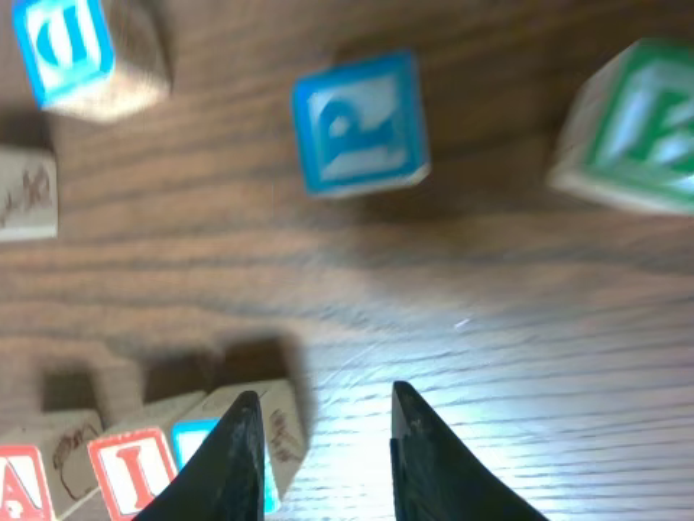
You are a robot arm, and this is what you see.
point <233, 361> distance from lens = 6.5 in
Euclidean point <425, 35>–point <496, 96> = 1.1 in
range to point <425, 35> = 5.5 in
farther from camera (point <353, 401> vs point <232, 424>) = point <353, 401>
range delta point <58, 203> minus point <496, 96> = 1.3 in
